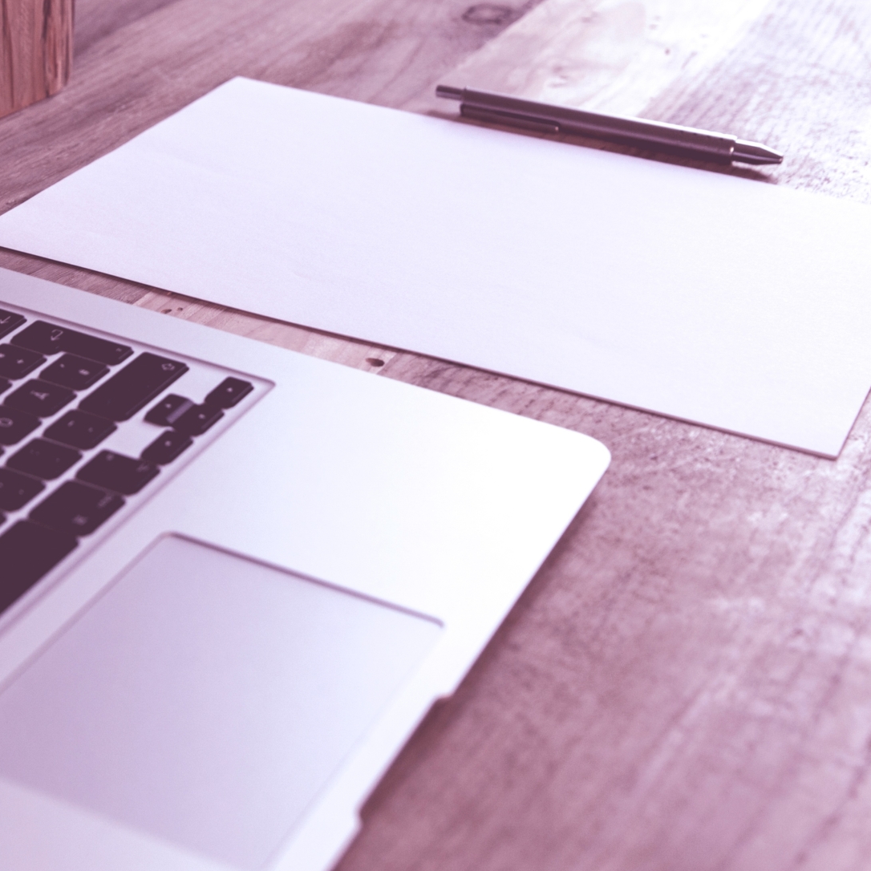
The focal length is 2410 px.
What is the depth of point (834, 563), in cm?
60.9
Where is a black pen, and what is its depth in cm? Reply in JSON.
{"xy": [605, 127], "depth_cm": 82.9}
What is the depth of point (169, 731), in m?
0.536
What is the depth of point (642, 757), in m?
0.551
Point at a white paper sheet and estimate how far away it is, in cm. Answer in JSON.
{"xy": [506, 253], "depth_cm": 74.4}
